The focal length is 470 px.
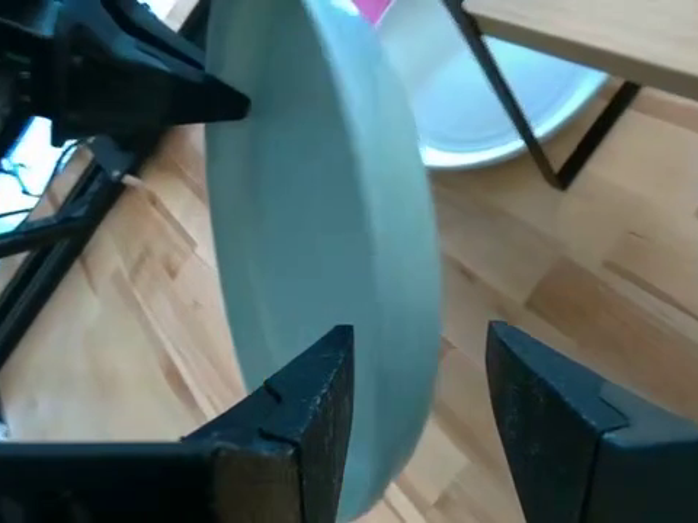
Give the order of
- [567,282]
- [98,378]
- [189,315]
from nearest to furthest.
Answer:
1. [567,282]
2. [189,315]
3. [98,378]

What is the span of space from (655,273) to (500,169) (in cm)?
11.6

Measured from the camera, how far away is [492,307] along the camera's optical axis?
0.936ft

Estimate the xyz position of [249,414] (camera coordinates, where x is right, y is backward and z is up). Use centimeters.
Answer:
(-1.3, -6.4, -2.1)

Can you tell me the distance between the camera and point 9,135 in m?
0.17

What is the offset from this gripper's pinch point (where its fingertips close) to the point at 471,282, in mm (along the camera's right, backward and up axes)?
(62, -189, 5)

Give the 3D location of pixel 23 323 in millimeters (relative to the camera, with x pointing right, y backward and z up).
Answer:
(-397, -598, -76)

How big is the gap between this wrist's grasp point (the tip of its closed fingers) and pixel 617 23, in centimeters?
11.8

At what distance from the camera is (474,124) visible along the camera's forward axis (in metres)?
0.33

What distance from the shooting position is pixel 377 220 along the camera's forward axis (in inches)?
3.67

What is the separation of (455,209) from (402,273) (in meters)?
0.24

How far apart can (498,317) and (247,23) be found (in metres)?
0.20

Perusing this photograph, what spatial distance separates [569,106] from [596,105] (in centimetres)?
2.8

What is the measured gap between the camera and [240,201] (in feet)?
0.79

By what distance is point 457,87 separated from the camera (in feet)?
1.14

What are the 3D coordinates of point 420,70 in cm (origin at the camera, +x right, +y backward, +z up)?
(5.8, -37.2, 15.2)

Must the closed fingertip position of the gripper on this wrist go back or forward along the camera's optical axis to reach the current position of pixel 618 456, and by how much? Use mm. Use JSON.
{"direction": "back", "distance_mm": 53}

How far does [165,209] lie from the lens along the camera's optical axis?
0.52m

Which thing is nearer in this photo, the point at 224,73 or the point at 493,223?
the point at 224,73

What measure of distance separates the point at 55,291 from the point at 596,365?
1.981ft

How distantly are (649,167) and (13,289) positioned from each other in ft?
2.26

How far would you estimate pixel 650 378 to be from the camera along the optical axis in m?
0.23

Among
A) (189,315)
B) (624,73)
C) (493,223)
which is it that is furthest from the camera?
(189,315)

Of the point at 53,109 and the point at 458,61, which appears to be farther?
the point at 458,61

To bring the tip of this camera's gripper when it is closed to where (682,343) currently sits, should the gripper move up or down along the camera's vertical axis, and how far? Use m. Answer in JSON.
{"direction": "down", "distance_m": 0.022}

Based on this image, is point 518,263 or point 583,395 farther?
point 518,263

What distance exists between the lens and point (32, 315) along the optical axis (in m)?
0.60
